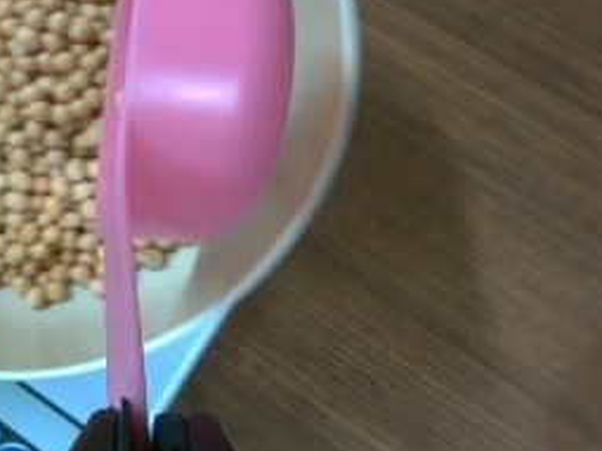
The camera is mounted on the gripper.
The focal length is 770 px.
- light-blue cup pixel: Not visible
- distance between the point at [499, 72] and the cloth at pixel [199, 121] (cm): No cloth in this image
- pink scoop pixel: [199, 62]
